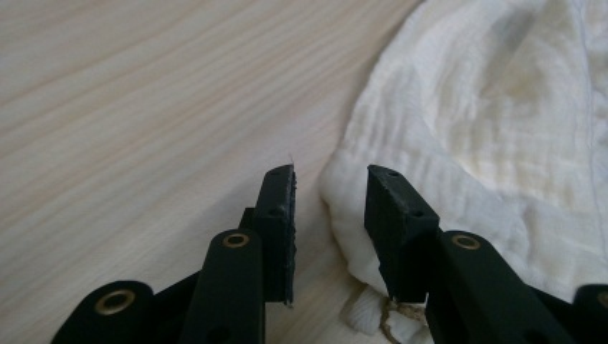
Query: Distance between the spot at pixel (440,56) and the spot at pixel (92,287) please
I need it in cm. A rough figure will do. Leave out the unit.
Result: 19
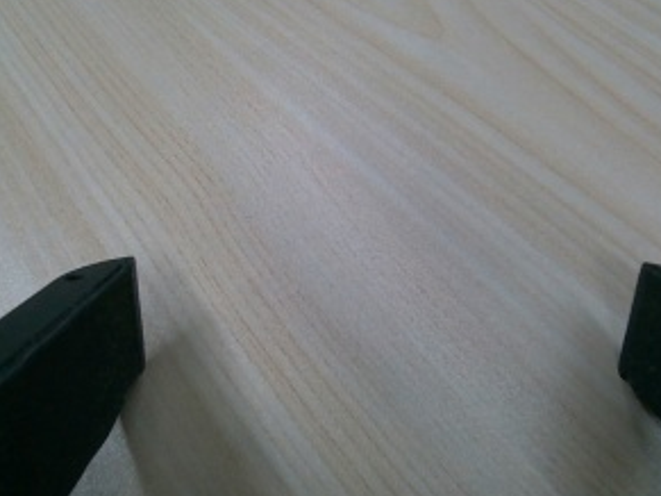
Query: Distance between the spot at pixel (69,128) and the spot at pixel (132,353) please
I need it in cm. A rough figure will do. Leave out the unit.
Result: 7
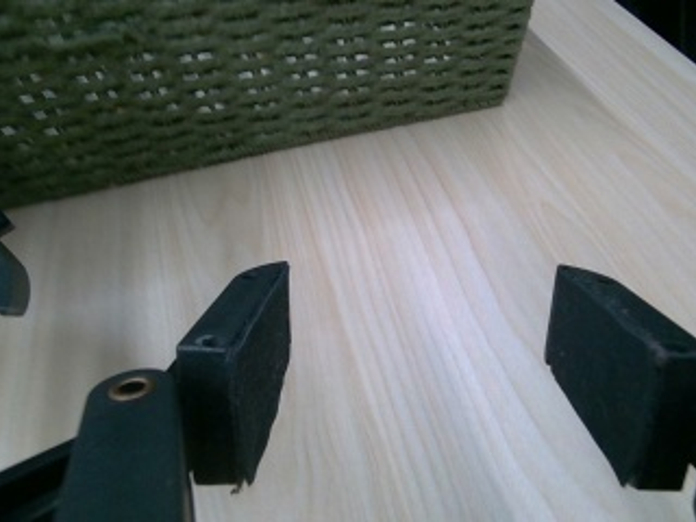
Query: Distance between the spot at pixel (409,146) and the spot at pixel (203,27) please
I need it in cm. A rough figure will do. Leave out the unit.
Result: 13
